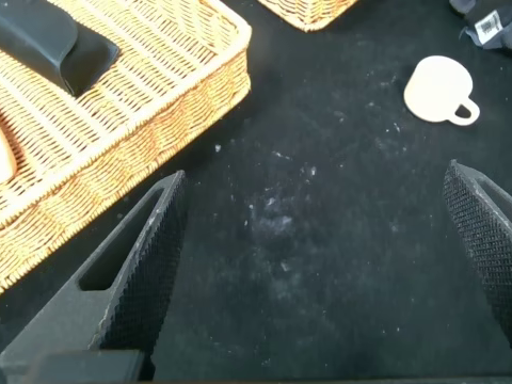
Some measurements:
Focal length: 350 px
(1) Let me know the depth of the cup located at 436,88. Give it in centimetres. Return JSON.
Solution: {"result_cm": 32.7}
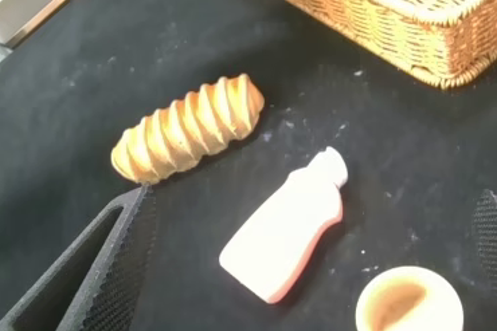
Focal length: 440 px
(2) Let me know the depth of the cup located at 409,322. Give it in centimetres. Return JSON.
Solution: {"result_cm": 26.7}
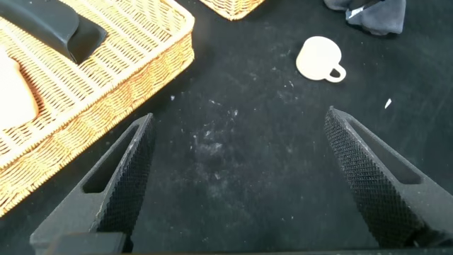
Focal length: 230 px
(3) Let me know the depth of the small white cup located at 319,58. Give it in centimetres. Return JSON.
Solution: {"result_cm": 32.8}
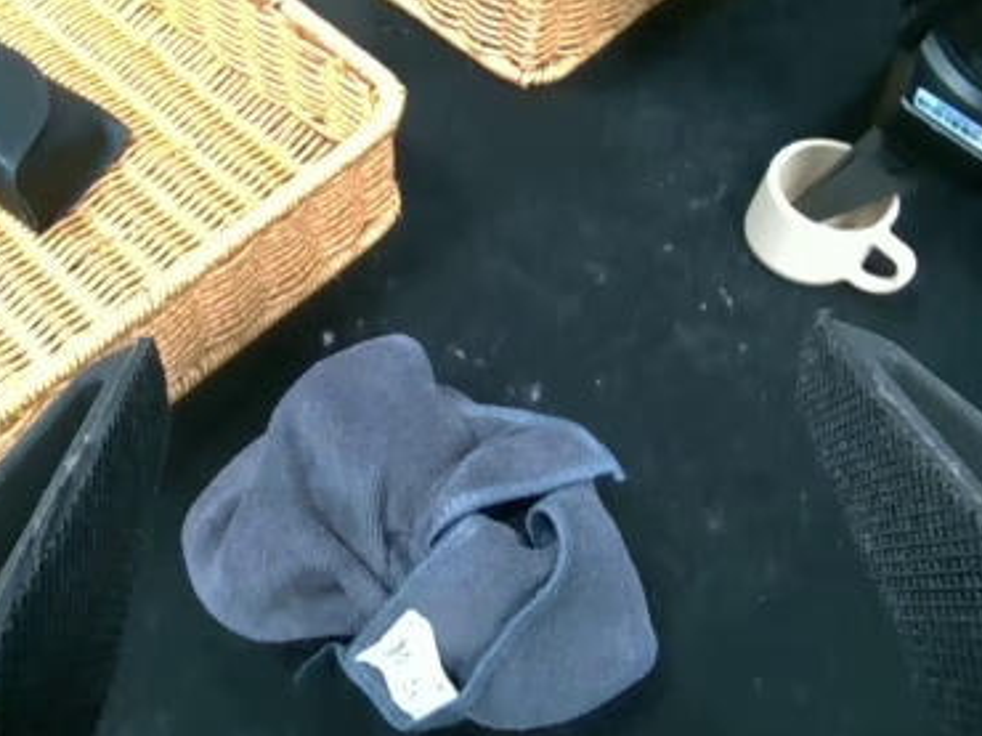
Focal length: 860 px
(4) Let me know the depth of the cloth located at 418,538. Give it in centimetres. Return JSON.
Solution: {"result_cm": 26.7}
